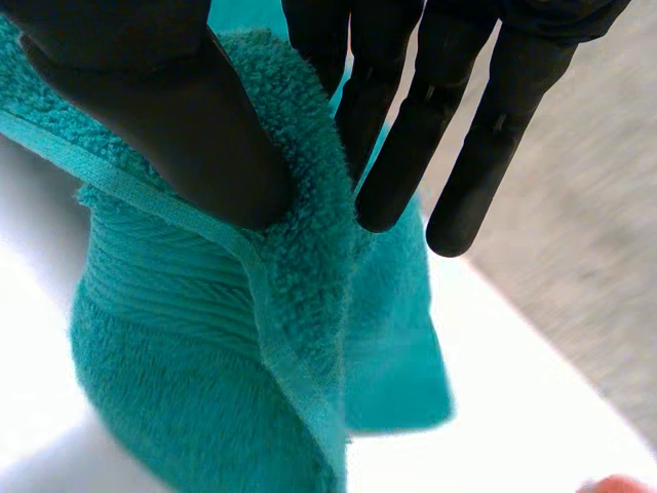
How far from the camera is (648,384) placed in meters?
0.515

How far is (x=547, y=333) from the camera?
22.15 inches

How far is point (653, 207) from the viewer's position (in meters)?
0.476

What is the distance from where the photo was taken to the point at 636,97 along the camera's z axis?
0.462 m

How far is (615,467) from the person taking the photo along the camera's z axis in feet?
1.509

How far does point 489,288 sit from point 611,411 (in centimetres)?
22.1

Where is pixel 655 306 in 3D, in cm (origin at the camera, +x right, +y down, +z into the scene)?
(40.8, 7.8, 49.4)

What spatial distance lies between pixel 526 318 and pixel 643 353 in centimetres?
13.9

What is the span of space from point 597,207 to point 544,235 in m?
0.069

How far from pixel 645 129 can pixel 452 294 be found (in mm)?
291

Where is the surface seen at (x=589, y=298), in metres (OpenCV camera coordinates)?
(0.349, 0.073, 0.528)

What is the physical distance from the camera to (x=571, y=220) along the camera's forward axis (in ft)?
1.710

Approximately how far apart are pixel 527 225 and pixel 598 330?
0.165 meters

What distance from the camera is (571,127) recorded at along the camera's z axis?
1.641 ft

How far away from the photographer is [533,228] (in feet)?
1.789

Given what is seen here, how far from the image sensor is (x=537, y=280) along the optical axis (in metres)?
0.556

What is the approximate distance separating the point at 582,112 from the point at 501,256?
20.7 centimetres

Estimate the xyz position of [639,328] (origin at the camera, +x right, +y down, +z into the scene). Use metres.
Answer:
(0.398, 0.108, 0.507)
